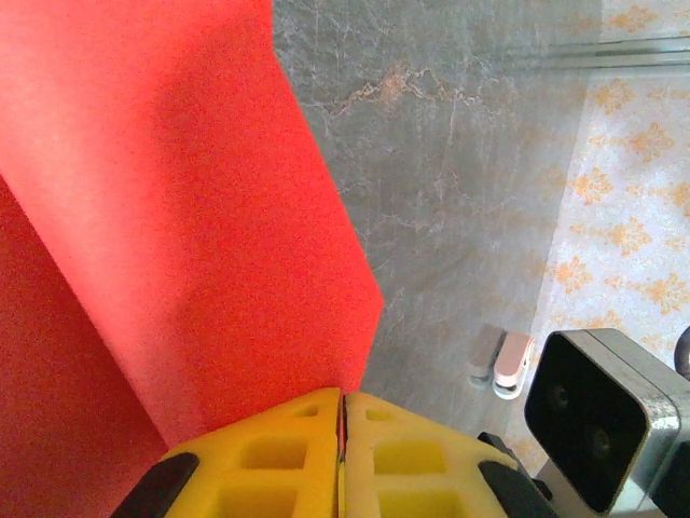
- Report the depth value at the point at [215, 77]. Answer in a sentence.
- The range from the camera to the point at [215, 77] is 7.1 centimetres.
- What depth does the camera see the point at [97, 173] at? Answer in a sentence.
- Along the camera's viewing axis, the point at [97, 173] is 6.0 centimetres out.
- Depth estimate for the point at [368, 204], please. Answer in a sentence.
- The distance from the camera to the point at [368, 204] is 14.6 centimetres.
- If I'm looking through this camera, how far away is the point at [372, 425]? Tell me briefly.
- The point at [372, 425] is at a depth of 7.5 centimetres.
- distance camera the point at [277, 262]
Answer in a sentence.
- In camera coordinates, the point at [277, 262] has a depth of 8.2 centimetres.
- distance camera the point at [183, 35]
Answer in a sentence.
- The distance from the camera to the point at [183, 35] comes out to 6.6 centimetres.
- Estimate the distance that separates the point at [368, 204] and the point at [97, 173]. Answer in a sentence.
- As the crow flies, the point at [368, 204] to the point at [97, 173] is 9.7 centimetres.
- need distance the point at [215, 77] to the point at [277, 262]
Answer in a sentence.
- The point at [215, 77] and the point at [277, 262] sit about 3.4 centimetres from each other.
